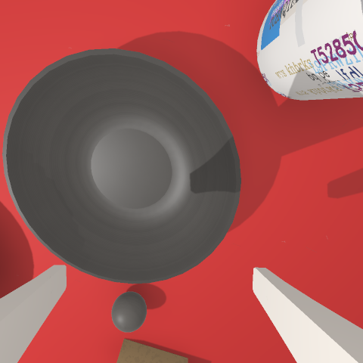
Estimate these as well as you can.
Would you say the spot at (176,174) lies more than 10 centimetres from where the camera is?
yes

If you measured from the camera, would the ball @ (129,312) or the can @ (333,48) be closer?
the can

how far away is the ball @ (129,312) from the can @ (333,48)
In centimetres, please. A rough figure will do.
24 centimetres

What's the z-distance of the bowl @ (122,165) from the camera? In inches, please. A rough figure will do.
7 inches

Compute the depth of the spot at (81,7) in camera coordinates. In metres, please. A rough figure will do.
0.15 metres

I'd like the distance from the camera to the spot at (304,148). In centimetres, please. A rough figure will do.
18 centimetres

